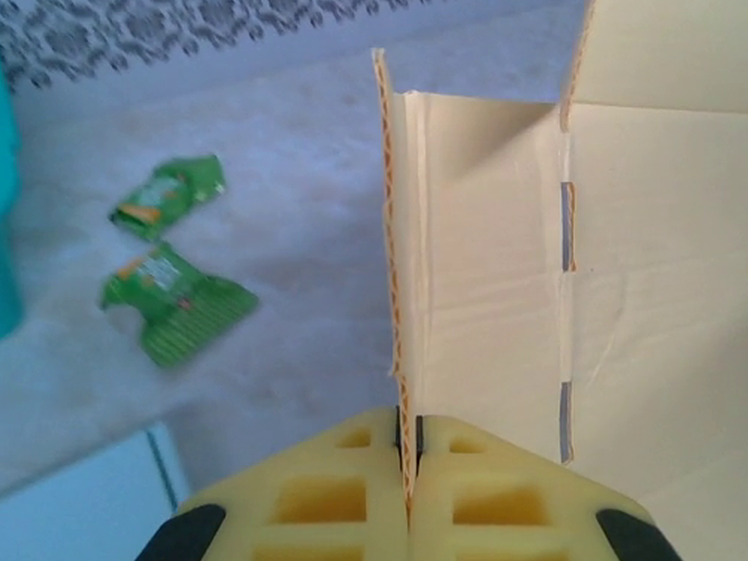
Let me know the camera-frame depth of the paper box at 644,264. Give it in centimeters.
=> 14.6 centimeters.
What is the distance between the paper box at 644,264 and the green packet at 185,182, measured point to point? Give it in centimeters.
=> 34.0 centimeters.
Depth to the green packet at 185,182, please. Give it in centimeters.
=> 40.8 centimeters.
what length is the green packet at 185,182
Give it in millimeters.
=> 79 millimeters.
